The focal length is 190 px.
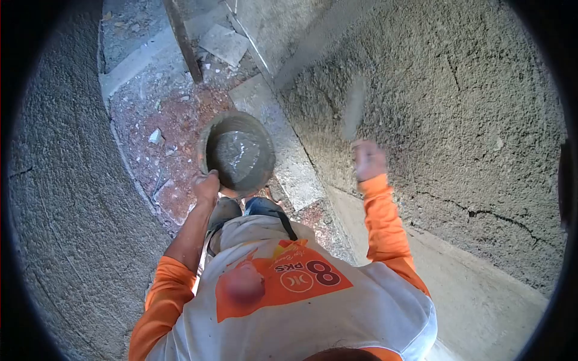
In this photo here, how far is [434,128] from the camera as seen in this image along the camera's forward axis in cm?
30.3

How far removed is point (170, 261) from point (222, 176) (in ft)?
1.127

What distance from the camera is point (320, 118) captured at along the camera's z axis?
0.767 meters

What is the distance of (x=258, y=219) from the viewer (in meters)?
0.549

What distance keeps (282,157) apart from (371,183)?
0.896 m

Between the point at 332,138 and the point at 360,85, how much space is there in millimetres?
350

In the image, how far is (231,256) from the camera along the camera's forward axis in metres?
0.319

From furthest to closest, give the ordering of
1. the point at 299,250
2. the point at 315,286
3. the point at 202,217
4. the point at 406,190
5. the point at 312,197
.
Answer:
the point at 312,197, the point at 406,190, the point at 202,217, the point at 299,250, the point at 315,286

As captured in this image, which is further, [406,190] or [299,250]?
[406,190]

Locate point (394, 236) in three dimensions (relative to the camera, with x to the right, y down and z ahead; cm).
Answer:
(22.5, 11.2, 34.8)

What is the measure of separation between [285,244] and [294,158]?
93.1 cm

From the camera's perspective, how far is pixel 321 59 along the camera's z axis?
0.507m

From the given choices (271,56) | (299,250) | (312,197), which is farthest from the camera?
(312,197)

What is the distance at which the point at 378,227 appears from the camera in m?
0.370

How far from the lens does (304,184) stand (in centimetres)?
127.5

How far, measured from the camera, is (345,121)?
0.611m

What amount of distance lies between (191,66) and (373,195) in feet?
3.724

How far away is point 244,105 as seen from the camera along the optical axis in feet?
3.498

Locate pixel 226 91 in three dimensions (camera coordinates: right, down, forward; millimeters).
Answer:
(-419, -608, 1029)

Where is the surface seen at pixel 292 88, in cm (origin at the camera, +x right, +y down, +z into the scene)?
(0.2, -47.2, 81.3)

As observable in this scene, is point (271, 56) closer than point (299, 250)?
No

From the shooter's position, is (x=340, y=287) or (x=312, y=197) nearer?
(x=340, y=287)

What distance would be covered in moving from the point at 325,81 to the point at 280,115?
0.591m
